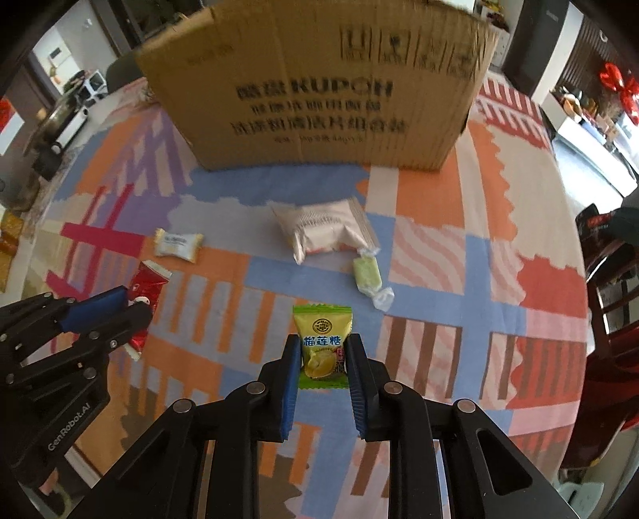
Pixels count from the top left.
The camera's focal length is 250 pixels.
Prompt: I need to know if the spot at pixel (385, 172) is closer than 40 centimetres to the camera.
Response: yes

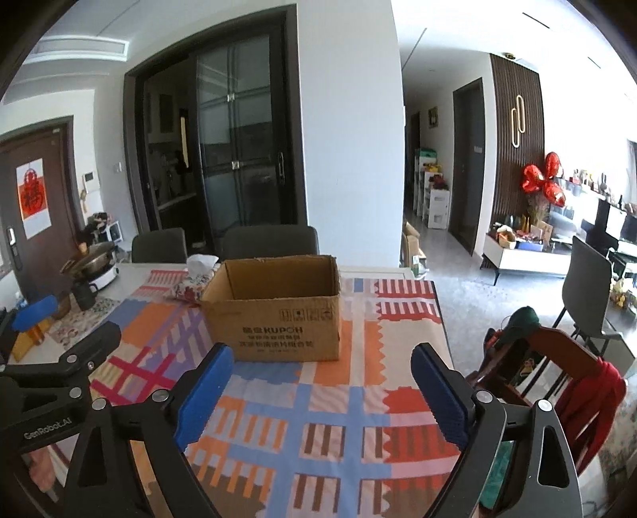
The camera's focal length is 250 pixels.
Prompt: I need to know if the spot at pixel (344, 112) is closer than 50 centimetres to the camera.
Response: no

